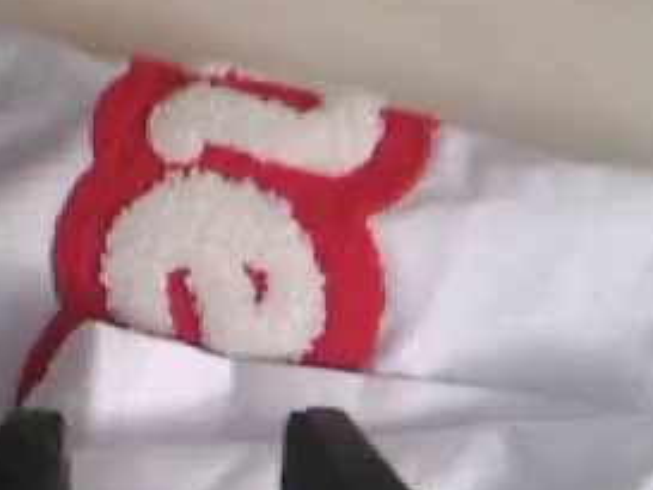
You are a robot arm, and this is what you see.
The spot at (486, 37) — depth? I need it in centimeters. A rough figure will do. I'd say 29 centimeters.
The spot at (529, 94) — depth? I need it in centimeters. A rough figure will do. I'd say 29 centimeters.
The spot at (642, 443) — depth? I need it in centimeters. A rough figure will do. I'd say 24 centimeters.
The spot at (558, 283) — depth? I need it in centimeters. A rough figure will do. I'd say 27 centimeters.
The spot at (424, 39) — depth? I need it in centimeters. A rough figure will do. I'd say 29 centimeters.
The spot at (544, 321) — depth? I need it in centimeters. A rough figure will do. I'd say 27 centimeters.
